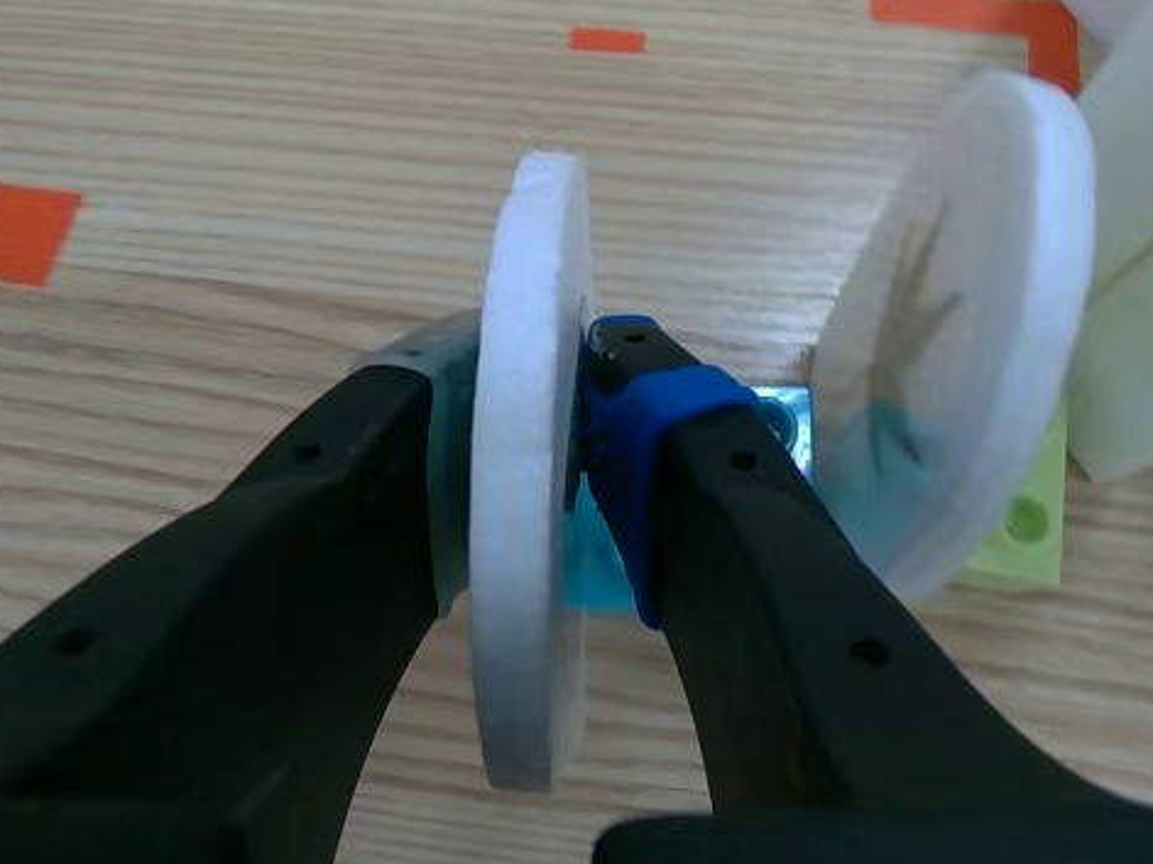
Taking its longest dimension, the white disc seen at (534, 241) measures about 61 millimeters.
